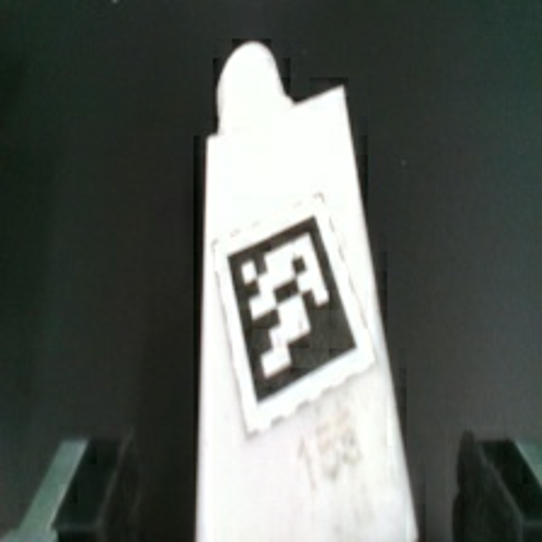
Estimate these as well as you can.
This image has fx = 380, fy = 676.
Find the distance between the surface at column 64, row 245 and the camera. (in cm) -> Its depth is about 12.3 cm.
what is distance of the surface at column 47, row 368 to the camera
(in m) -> Close to 0.107 m.
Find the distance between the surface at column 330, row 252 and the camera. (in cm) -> Maybe 8.0 cm.
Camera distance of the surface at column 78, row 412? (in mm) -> Its depth is about 103 mm.
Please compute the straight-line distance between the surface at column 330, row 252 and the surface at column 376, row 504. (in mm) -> Around 30 mm.
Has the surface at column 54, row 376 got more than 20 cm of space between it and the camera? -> no
